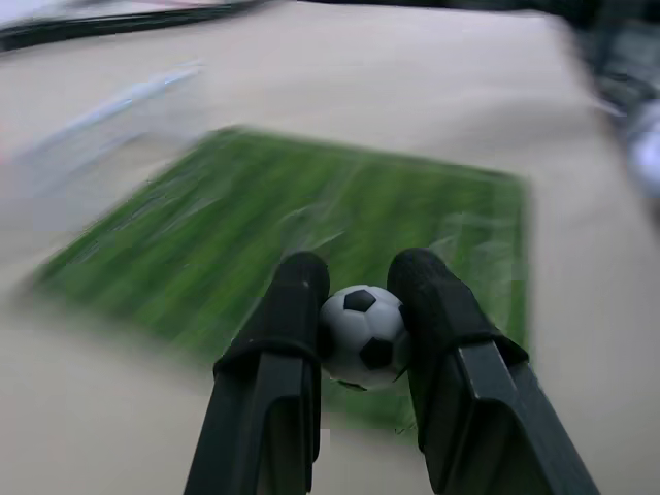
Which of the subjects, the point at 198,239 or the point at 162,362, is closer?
the point at 162,362

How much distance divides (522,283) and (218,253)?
157 millimetres

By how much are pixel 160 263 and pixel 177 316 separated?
4.2cm

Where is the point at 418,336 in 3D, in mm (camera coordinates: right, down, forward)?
(17, 17, 77)

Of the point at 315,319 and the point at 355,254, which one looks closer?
the point at 315,319

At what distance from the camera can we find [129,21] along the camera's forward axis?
0.524 meters

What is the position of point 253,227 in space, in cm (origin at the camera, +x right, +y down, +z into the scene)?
(-4.5, -1.3, 23.9)

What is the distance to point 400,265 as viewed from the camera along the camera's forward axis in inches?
3.55

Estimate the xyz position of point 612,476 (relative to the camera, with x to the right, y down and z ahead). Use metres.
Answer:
(0.092, 0.074, 0.130)

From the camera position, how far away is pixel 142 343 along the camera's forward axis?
17.7 cm

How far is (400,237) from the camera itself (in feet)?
0.743

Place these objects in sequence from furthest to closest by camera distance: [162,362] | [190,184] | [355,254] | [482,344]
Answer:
[190,184] > [355,254] > [162,362] > [482,344]

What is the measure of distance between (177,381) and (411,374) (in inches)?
4.54

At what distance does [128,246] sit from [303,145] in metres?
0.151

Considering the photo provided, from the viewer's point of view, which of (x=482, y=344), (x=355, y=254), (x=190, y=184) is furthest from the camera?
(x=190, y=184)

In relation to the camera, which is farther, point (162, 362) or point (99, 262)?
point (99, 262)

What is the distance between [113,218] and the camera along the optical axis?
0.250m

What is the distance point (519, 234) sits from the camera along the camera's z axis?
0.226 metres

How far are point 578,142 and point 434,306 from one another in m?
0.306

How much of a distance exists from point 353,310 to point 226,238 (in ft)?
0.539

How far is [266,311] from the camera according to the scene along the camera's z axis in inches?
2.85

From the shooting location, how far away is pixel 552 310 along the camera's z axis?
0.183 meters

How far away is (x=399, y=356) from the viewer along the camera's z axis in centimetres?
7.8
